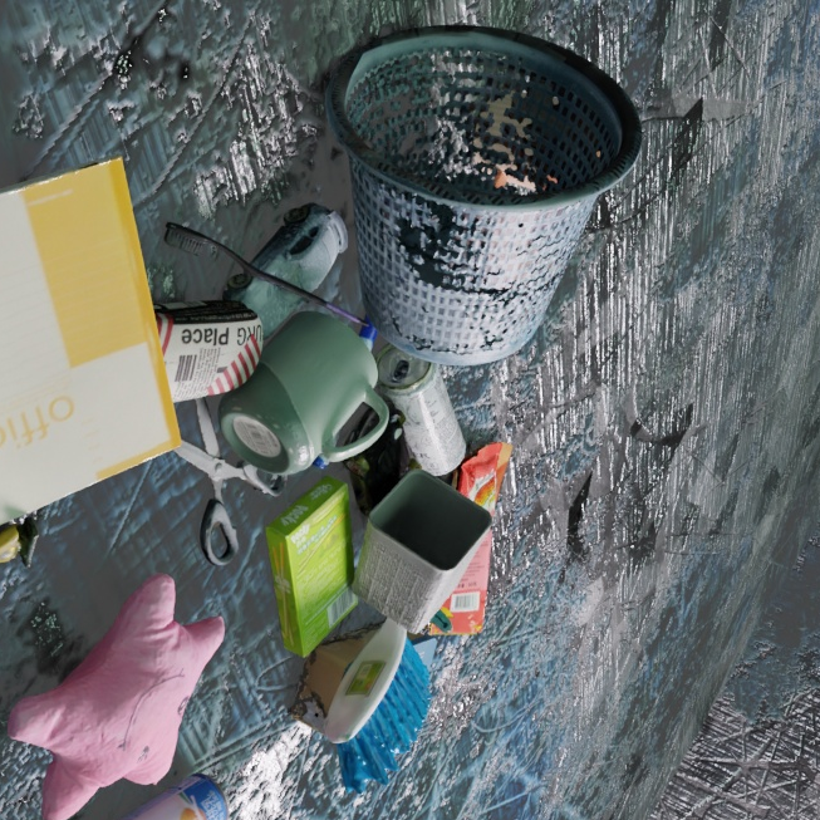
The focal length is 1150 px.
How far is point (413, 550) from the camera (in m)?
1.01
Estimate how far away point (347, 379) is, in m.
0.98
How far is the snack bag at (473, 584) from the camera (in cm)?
126.1
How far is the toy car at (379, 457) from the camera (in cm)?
105.0
